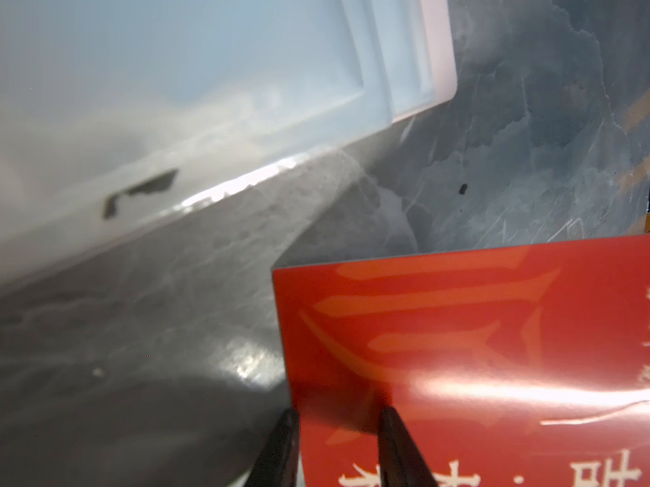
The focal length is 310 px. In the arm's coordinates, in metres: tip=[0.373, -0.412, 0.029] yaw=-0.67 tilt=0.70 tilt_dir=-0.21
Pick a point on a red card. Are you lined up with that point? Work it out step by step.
Red card: at (563, 363)
Spot straight below the gripper: (341, 424)
Gap right in the image ≈ 0.052 m
Gap up in the image ≈ 0.020 m
Image right, in the arm's axes = (cos(yaw), sin(yaw)) = (cos(-0.67), sin(-0.67)) = (0.784, -0.621)
Image up, in the arm's axes = (-sin(yaw), cos(yaw)) = (0.621, 0.784)
Move = gap right × image right + gap up × image up = 0.052 × (0.784, -0.621) + 0.020 × (0.621, 0.784) = (0.053, -0.017) m
New position = tip + move = (0.373, -0.412) + (0.053, -0.017) = (0.426, -0.429) m
Length of the move = √(0.053² + (-0.017)²) = 0.056 m
Lined up (within 0.02 m)? 0.056 ≥ 0.02, so no
